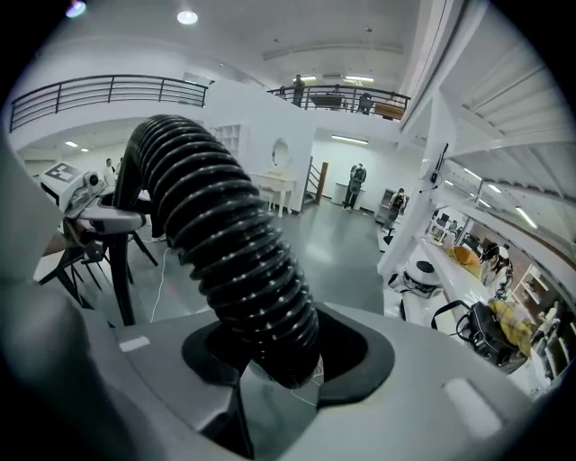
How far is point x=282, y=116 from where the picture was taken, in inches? 95.2 in
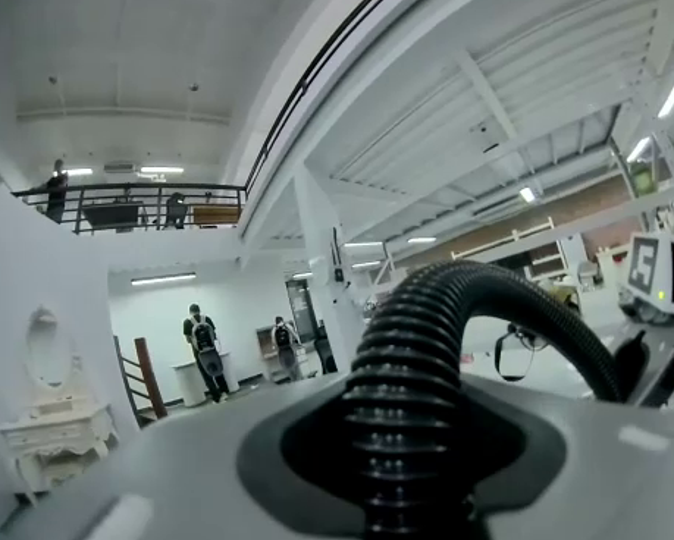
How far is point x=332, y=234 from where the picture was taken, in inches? 73.2 in
